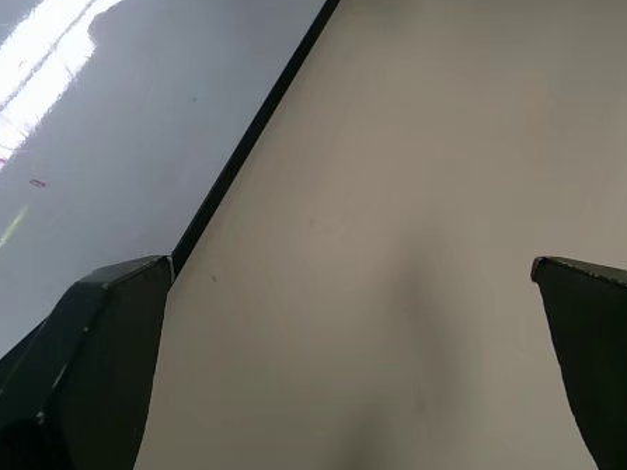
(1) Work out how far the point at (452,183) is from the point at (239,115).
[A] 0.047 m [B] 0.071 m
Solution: [B] 0.071 m
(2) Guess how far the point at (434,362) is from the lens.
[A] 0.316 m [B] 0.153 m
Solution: [B] 0.153 m
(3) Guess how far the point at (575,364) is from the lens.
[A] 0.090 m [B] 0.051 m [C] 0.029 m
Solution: [A] 0.090 m
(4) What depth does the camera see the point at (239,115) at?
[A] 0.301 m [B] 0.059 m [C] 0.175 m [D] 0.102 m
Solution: [C] 0.175 m
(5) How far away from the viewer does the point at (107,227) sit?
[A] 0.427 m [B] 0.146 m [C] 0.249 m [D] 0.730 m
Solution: [B] 0.146 m
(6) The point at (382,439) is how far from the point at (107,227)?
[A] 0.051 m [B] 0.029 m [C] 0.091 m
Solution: [C] 0.091 m
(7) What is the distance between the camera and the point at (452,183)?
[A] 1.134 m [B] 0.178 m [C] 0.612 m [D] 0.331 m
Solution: [B] 0.178 m
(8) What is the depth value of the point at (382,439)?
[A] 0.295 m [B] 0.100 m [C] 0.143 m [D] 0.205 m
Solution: [C] 0.143 m
